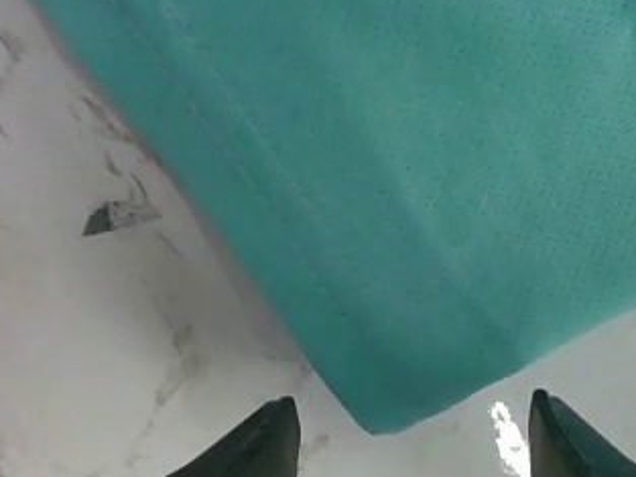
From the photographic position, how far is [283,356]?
164 mm

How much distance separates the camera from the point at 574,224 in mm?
148

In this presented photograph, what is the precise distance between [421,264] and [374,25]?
0.149 ft

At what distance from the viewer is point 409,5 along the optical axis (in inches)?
5.15

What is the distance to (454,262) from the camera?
15.2 centimetres

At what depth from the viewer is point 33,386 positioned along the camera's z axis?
6.60 inches

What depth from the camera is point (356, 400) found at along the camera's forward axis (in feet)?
0.540

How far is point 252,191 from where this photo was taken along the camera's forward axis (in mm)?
146

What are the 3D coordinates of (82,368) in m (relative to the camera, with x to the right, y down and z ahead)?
(-0.047, 0.026, 0.166)

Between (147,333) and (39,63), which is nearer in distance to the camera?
(39,63)

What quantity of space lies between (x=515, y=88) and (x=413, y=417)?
0.071m

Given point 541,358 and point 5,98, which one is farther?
point 541,358

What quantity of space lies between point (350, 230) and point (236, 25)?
0.041m

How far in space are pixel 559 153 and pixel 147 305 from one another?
0.272ft

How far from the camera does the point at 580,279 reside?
152 mm

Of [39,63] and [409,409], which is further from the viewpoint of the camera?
[409,409]

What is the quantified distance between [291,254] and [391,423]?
4.3cm

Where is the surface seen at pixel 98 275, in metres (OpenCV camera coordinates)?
(-0.041, 0.007, 0.155)

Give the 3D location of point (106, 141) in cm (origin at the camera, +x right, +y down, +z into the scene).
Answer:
(-3.5, -1.6, 14.3)

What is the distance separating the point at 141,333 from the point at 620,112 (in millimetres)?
100

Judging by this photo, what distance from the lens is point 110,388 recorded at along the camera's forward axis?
6.61 inches
